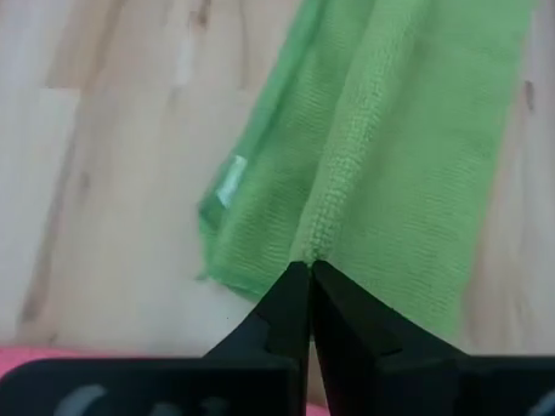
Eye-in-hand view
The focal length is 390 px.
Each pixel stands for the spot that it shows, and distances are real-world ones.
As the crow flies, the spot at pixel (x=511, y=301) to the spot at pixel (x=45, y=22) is 10.3 inches.
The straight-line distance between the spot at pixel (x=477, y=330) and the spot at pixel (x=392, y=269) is 1.5 inches.
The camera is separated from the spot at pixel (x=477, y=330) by 6.0 inches.
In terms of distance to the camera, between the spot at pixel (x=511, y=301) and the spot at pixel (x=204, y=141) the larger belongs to the spot at pixel (x=204, y=141).
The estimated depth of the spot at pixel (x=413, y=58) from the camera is 7.4 inches.
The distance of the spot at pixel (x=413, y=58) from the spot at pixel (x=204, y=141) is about 4.2 inches.
